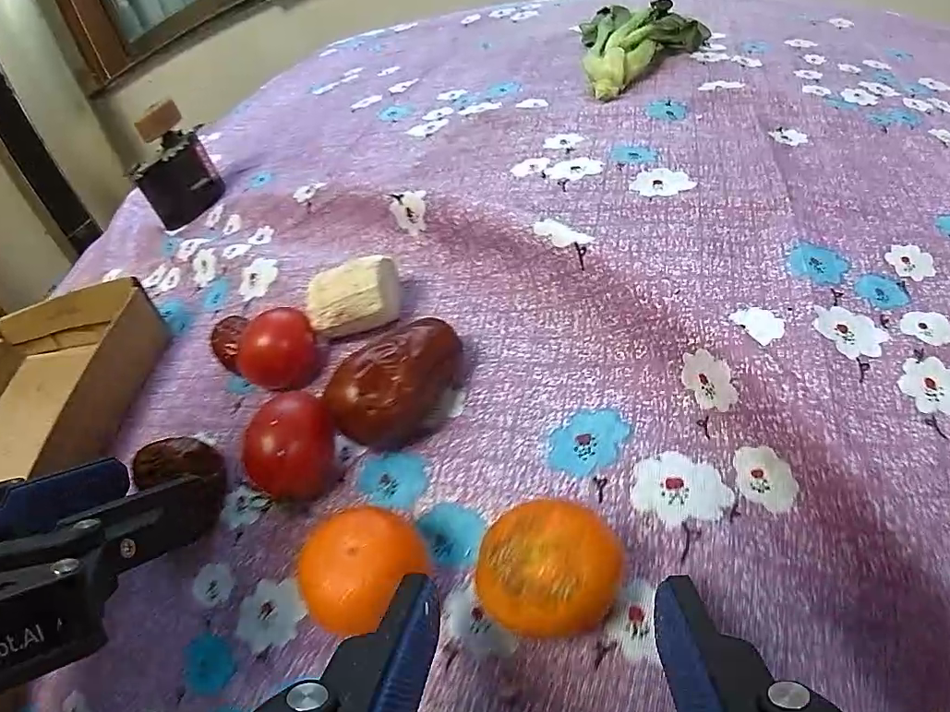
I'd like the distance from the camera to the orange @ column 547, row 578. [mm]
~115 millimeters
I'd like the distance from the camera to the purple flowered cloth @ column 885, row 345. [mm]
~158 millimeters
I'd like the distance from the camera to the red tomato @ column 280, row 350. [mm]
~184 millimeters
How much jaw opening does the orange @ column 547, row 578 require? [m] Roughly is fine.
~0.03 meters
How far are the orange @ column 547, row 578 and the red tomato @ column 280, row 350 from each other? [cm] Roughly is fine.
~13 centimeters
